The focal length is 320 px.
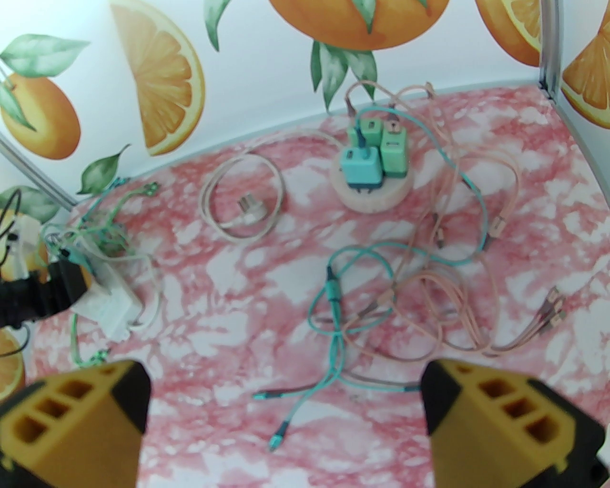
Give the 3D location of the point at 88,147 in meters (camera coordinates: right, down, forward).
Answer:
(-0.451, -0.191, 0.599)

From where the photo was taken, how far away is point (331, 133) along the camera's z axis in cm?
45.7

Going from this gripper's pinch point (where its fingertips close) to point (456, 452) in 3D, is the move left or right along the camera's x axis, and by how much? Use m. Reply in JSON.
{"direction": "right", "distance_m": 0.045}

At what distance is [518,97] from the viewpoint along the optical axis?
0.351m

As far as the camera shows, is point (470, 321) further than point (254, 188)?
No

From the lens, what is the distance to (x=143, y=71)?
44.5 cm

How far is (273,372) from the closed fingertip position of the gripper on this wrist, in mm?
244

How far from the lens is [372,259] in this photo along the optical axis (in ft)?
1.097

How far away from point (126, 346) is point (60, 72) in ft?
1.681

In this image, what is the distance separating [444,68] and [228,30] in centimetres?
34.0

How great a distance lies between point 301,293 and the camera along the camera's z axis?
348mm

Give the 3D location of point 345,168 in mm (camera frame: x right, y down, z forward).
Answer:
(62, -65, 327)

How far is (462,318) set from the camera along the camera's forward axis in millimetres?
257

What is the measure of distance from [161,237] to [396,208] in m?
0.362

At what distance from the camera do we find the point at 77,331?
47.5 cm

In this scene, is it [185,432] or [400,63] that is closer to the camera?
[185,432]

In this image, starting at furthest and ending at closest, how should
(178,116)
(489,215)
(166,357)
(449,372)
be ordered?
(178,116), (166,357), (489,215), (449,372)

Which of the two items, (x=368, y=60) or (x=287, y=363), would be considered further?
(x=368, y=60)

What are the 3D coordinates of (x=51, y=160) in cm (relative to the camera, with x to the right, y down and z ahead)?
(-60.5, -18.3, 62.6)

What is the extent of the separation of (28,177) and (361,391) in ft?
3.008

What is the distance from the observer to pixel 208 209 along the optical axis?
47.6 cm

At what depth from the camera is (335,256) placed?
35.0 centimetres

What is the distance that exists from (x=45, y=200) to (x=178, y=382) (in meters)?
0.712

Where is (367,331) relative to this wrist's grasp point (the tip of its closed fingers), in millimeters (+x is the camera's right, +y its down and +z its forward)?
(78, 51, 207)

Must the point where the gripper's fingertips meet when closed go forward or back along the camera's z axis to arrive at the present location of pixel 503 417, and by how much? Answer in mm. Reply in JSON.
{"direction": "back", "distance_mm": 42}

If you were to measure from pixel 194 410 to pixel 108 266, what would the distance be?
0.961 ft

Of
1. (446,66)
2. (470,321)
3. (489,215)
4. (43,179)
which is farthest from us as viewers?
(43,179)
